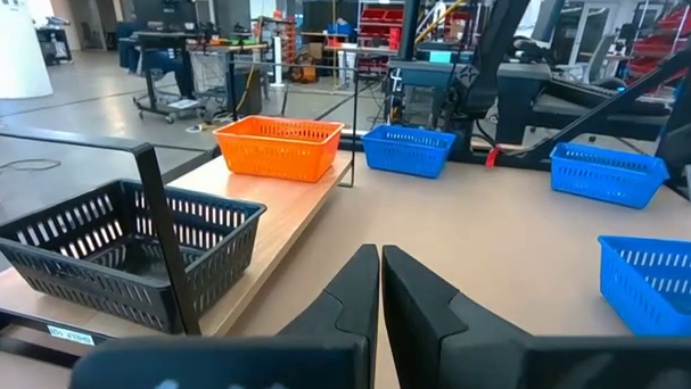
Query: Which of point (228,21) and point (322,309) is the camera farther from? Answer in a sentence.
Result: Between point (228,21) and point (322,309), the object deeper in the scene is point (228,21).
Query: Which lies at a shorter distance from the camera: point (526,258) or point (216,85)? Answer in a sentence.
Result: Weighing point (526,258) against point (216,85) for camera distance, the nearer is point (526,258).
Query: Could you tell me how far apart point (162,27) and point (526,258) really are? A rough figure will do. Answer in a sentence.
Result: The Euclidean distance from point (162,27) to point (526,258) measures 2.8 metres.
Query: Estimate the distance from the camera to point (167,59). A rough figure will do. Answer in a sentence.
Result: The picture puts point (167,59) at a depth of 3.0 metres.
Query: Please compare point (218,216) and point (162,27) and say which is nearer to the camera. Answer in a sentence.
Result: In this photo, of point (218,216) and point (162,27), the one closer to the camera is point (218,216).
